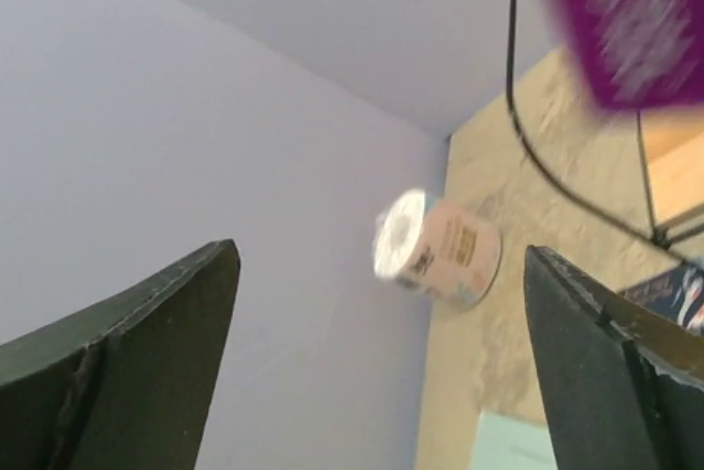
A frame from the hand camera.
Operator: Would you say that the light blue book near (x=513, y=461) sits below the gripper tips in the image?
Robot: Yes
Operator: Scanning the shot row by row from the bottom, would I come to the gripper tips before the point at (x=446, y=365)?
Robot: No
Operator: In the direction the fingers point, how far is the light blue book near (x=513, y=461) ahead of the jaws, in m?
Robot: About 0.054 m
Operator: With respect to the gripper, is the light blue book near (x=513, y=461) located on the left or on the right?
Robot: Right
